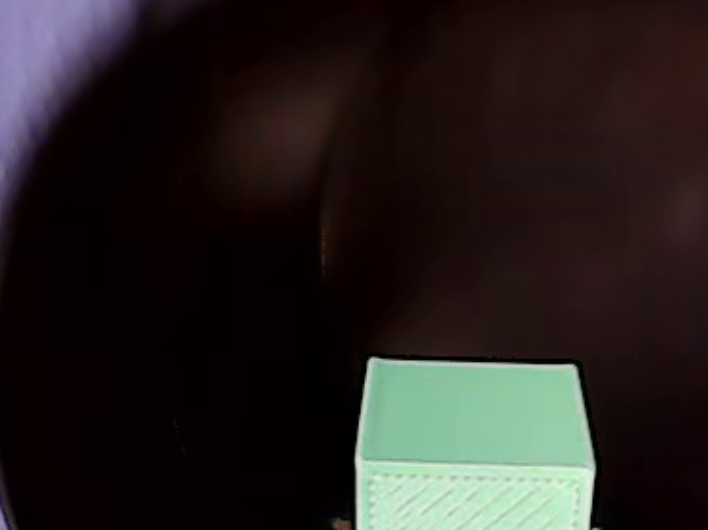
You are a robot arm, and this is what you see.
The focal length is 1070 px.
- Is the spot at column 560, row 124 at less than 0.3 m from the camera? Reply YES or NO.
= YES
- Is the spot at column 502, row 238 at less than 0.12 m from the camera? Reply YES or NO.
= NO
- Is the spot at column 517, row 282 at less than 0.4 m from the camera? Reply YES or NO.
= YES
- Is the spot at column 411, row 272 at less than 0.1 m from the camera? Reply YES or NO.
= NO
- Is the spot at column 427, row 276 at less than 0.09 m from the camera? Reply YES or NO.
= NO
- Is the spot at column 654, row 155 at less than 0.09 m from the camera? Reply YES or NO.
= NO
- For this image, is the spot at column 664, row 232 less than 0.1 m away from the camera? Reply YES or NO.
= NO
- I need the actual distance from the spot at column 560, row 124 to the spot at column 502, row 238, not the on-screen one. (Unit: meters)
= 0.026
